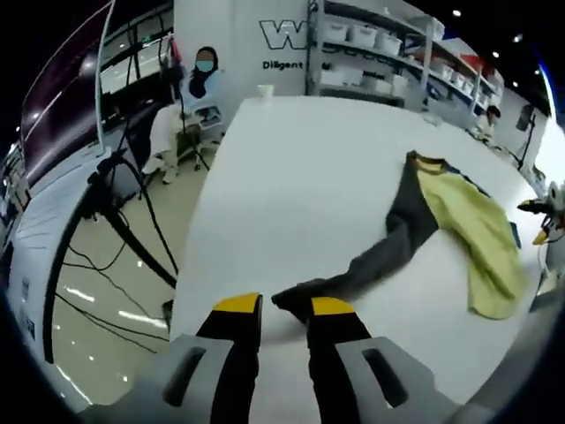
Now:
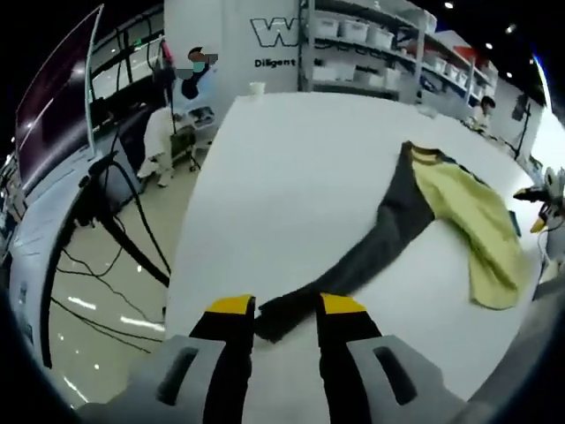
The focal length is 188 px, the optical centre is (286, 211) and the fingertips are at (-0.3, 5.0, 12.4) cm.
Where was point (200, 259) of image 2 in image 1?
[209, 260]
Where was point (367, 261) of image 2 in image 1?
[373, 268]
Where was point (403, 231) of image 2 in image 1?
[408, 240]
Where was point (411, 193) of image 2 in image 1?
[417, 203]
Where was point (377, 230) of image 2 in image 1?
[384, 239]
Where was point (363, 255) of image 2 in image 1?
[369, 262]
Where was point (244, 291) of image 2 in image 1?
[252, 289]
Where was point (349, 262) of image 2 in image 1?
[356, 268]
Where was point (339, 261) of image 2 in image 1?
[349, 266]
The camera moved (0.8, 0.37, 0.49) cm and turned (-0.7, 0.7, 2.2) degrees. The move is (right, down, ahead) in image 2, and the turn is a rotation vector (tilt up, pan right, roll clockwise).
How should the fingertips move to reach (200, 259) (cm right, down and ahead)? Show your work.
In image 1: (209, 260)
Lens distortion: small
Corrected for the turn = (209, 260) rotated by (0.7, -0.7, -2.2) degrees = (208, 261)
Shift in x = 208 - 200 = 8 px, too small to triangulate
Depth by eye ≈ 19.9 cm
Right of the camera ≈ -10.0 cm
Down from the camera ≈ 5.6 cm
Offset = (right, down, depth) - fingertips = (-10.0, 5.6, 19.9) - (-0.3, 5.0, 12.4) = (-9.7, 0.6, 7.5) cm
Between the fingers? no
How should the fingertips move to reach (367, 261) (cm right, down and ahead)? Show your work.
In image 1: (373, 268)
Lens distortion: too large to triangulate
Depth by eye ≈ 17.7 cm
Right of the camera ≈ 8.4 cm
Down from the camera ≈ 5.2 cm
Offset = (right, down, depth) - fingertips = (8.4, 5.2, 17.7) - (-0.3, 5.0, 12.4) = (8.7, 0.2, 5.3) cm
Between the fingers? no
